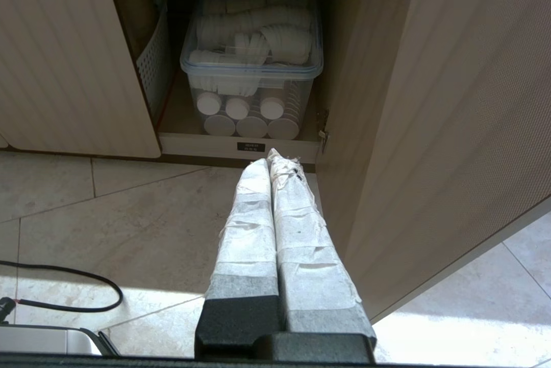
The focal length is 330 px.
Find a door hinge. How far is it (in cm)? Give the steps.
Pixel: (321, 115)
Edges: (322, 110), (323, 153)
Size in pixels = √((323 − 322)² + (153 − 110)²) = 43 px
Real size ≈ 10.1 cm
Distance from the camera = focal length × real size ÷ size in pixels = 330 × 10.1 ÷ 43 = 77.5 cm
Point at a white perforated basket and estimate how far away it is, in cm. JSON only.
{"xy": [153, 60], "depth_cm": 81.9}
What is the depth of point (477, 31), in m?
0.269
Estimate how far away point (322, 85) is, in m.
0.791
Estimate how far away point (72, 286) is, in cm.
73.7
